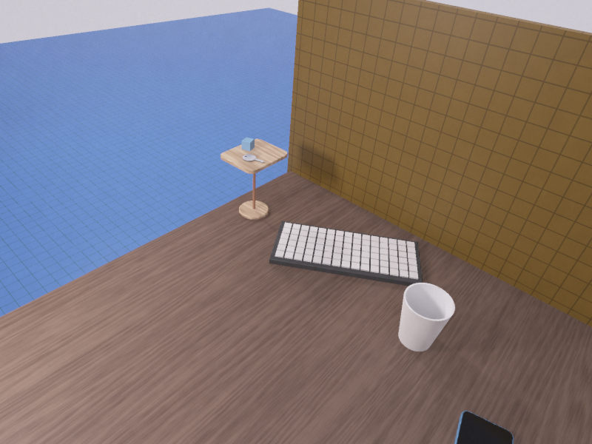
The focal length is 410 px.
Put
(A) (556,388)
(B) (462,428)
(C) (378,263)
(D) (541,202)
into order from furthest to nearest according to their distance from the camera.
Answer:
(C) (378,263) > (D) (541,202) > (A) (556,388) > (B) (462,428)

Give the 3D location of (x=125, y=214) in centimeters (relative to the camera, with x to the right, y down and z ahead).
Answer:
(-78.6, -3.2, 190.8)

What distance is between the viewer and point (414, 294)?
2.256 feet

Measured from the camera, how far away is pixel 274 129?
274.9 cm

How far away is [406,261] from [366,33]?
17.97 inches

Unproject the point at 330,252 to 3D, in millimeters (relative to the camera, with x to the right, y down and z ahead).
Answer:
(70, 62, 841)

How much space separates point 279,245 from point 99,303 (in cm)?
34.6

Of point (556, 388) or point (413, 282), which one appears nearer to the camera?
point (556, 388)

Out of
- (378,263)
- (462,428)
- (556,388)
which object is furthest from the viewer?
(378,263)

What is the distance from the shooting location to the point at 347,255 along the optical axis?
2.748 ft

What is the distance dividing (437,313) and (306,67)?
1.972 feet

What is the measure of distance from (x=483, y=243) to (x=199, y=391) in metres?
0.60

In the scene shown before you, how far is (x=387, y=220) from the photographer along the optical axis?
0.97 metres

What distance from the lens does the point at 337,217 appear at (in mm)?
969

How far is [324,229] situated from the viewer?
2.953 ft

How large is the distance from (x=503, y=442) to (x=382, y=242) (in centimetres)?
41.9

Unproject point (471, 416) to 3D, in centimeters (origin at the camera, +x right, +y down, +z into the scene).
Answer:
(25.1, 27.9, 59.2)

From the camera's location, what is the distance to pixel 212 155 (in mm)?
2412

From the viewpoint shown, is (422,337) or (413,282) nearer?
(422,337)

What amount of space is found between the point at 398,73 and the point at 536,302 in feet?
1.69

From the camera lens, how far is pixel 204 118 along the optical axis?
9.223ft

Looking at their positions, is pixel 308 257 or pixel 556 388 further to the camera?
pixel 308 257

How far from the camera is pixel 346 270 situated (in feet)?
2.65
